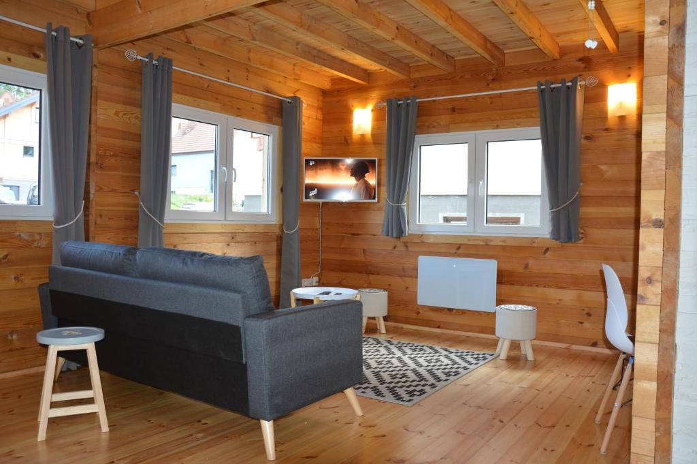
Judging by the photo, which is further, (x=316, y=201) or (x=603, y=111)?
(x=316, y=201)

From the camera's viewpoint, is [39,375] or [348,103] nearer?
[39,375]

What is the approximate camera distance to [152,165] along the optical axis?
468 centimetres

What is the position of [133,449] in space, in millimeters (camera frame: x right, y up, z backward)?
(-1027, -1038, -2826)

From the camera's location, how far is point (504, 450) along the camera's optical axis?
293cm

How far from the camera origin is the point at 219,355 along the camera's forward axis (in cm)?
285

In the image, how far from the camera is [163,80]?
15.7 feet

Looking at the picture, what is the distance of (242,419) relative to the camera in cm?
330

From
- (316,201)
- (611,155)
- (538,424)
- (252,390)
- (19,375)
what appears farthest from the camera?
(316,201)

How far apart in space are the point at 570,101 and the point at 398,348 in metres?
2.63

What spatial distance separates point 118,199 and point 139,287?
1.81 m

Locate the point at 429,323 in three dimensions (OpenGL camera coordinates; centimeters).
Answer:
(83, -95, -609)

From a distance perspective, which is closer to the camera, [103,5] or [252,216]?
[103,5]

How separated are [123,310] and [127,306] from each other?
0.16 feet

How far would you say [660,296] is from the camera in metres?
2.30

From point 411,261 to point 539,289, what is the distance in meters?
1.34

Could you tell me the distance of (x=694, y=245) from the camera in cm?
229

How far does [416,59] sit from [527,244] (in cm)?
215

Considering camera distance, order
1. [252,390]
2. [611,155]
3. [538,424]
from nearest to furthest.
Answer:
[252,390] < [538,424] < [611,155]

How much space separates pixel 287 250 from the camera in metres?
6.09

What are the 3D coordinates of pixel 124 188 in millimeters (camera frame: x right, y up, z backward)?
(-1802, 350, -4750)

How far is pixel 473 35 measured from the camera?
16.4 feet

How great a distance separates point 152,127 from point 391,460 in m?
3.19
